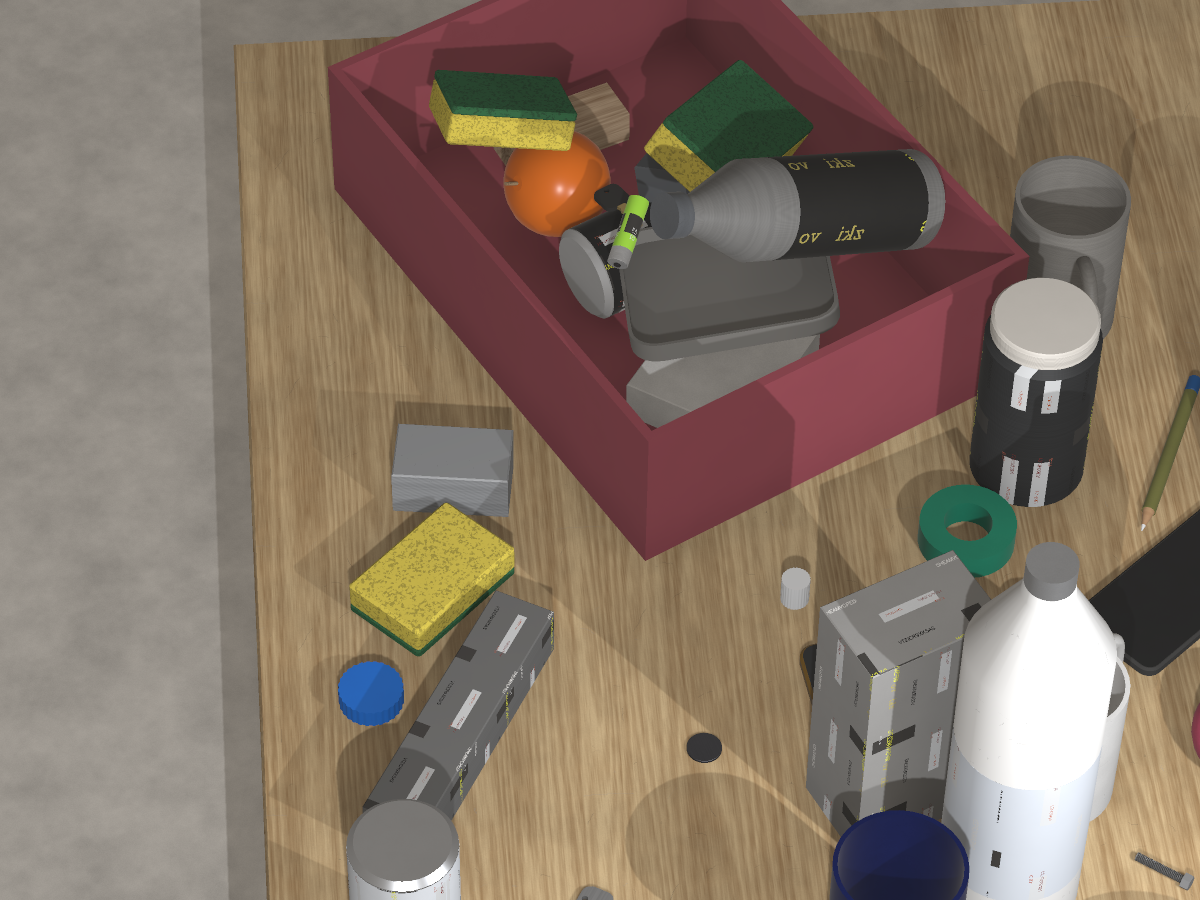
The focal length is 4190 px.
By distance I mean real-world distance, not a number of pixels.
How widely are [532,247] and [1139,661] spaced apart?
21.09 inches

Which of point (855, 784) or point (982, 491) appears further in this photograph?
point (982, 491)

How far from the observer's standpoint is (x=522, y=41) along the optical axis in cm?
295.4

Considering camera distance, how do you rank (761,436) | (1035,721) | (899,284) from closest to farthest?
(1035,721) → (761,436) → (899,284)

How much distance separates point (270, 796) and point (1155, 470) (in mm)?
637

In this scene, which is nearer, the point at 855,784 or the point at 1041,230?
the point at 855,784

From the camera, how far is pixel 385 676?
104.72 inches

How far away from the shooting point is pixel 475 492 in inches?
108.07

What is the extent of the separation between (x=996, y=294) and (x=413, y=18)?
1.463m

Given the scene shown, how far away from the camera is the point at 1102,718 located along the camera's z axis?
7.925 ft

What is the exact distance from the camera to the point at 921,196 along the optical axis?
9.103 ft

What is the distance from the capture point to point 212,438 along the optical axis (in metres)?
3.765

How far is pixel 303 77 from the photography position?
302.9 cm

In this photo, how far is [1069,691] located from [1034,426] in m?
0.365

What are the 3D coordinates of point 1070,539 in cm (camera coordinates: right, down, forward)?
(31.0, 5.9, 275.5)

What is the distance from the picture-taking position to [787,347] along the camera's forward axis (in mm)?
2816

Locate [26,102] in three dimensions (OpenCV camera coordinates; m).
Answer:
(-0.553, -0.335, 4.040)
